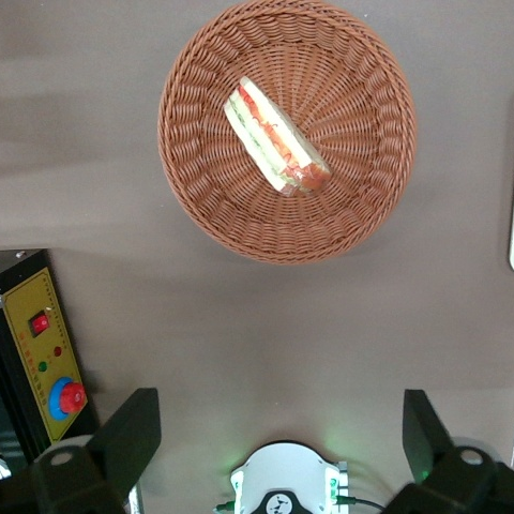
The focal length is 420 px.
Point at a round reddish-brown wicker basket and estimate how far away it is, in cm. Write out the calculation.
Pixel: (366, 203)
Endpoints: (157, 132), (416, 132)
Apparent size = 416 - 157 = 259 px
True size ≈ 29.0 cm
Depth = focal length × true size / apparent size = 420 × 29.0 / 259 = 47.0 cm
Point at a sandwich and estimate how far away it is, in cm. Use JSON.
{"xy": [275, 137], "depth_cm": 42.4}
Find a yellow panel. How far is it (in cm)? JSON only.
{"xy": [34, 343], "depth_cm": 53.7}
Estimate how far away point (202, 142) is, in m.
0.511
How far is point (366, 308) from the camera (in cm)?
61.2
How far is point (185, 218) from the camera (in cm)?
55.9
